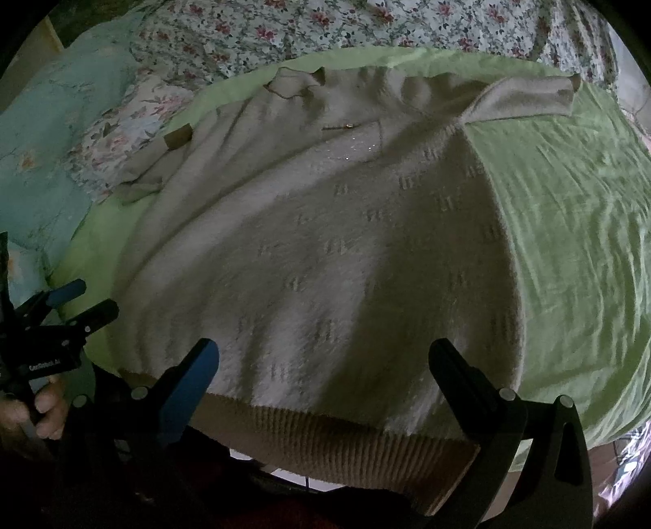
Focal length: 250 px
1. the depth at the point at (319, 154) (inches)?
10.7 inches.
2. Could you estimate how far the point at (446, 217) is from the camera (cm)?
18.8 centimeters.
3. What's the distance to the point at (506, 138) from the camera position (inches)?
8.1 inches.
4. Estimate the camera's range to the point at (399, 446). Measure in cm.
12.7 centimeters.
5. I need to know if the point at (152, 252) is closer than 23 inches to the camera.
Yes.
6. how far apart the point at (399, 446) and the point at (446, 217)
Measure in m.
0.177 meters.
